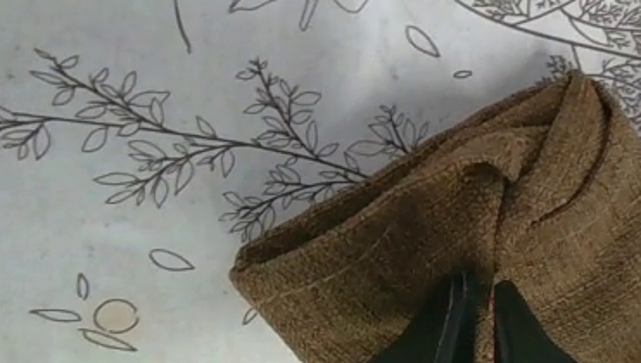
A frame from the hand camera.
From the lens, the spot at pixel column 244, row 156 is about 5.6 in away.
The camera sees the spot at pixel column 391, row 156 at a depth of 5.9 in.
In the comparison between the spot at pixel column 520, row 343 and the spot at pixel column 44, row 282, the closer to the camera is the spot at pixel column 520, row 343.
